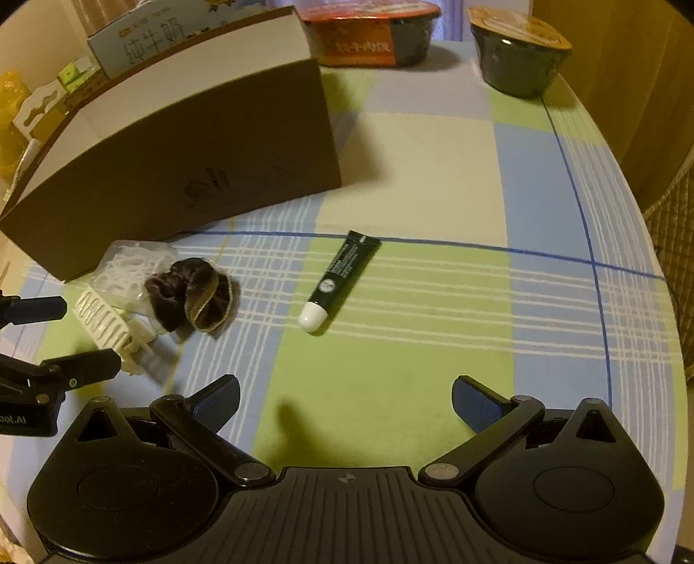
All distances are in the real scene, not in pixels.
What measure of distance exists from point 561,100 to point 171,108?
1.455ft

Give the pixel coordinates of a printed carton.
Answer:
(148, 35)

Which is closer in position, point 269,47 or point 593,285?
point 593,285

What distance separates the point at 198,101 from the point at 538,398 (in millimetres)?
281

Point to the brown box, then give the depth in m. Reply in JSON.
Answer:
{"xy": [182, 173], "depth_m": 0.209}

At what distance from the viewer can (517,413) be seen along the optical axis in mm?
79

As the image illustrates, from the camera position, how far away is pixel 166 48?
1.043 ft

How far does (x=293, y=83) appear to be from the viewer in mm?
169

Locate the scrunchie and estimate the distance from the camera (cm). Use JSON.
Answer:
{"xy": [193, 295], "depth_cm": 19.8}

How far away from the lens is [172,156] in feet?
0.636

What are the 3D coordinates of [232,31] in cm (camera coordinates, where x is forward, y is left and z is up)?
(28.2, 14.2, 33.4)

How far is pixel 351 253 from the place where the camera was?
0.729 feet

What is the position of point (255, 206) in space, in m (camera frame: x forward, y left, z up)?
(0.260, 0.076, 0.078)

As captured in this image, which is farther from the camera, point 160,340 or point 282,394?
point 160,340

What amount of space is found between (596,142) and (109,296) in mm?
528

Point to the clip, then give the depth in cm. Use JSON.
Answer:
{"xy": [108, 326], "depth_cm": 18.1}

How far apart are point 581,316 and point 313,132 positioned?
0.748 feet

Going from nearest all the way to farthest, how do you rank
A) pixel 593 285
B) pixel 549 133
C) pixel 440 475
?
pixel 440 475
pixel 593 285
pixel 549 133

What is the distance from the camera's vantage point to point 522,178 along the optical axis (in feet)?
0.795

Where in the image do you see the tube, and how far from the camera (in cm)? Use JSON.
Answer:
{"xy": [340, 280], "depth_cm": 20.9}

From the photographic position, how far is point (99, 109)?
1.006 feet

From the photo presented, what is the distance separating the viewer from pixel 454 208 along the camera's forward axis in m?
0.236
